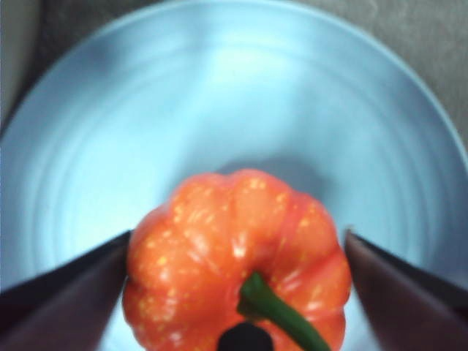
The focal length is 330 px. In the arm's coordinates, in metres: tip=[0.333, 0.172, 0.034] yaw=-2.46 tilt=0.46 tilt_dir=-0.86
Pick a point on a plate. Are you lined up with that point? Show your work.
Plate: at (187, 88)
Where the gripper would land: (239, 238)
Offset right in the picture ≈ -0.026 m
Offset up in the picture ≈ 0.070 m
Picture right, in the arm's axes = (cos(yaw), sin(yaw)) = (cos(-2.46), sin(-2.46)) = (-0.777, -0.630)
Picture up, in the arm's axes = (-sin(yaw), cos(yaw)) = (0.630, -0.777)
Move = offset right · picture right + offset up · picture up = -0.026 · (-0.777, -0.630) + 0.070 · (0.630, -0.777) = (0.064, -0.038) m
Target = tip + move = (0.333, 0.172) + (0.064, -0.038) = (0.397, 0.134) m
Length of the move = √(0.064² + (-0.038)²) = 0.074 m
Lined up (within 0.02 m)? 0.074 ≥ 0.02, so no
